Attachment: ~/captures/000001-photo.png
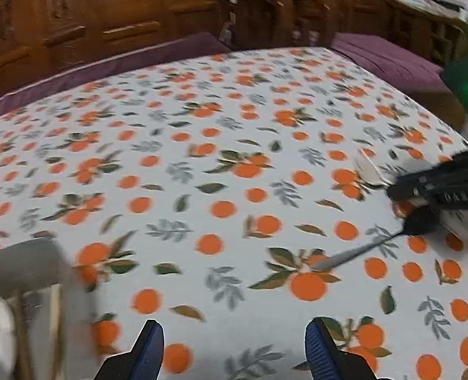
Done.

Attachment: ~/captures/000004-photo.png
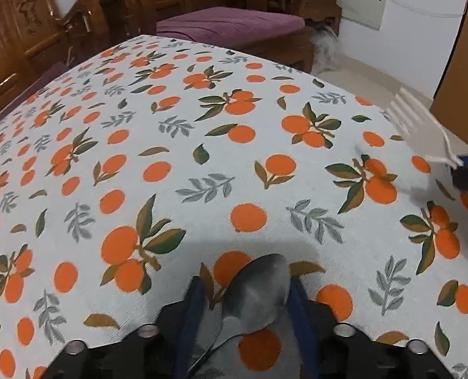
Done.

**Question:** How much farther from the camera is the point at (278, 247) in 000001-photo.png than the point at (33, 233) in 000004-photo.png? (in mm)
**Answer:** 97 mm

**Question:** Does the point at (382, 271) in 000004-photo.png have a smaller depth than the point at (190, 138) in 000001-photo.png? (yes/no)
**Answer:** yes

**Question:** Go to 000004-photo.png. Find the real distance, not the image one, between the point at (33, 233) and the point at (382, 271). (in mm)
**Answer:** 246 mm

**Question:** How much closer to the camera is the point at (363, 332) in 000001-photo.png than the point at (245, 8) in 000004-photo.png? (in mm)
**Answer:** 818 mm

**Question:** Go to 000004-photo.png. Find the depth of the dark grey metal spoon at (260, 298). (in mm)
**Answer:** 106 mm

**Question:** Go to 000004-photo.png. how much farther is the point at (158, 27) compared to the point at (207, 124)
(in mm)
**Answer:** 589 mm

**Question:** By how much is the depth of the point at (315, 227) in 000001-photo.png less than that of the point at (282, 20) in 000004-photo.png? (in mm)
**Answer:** 506 mm

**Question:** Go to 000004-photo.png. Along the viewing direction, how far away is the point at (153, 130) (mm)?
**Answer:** 212 mm

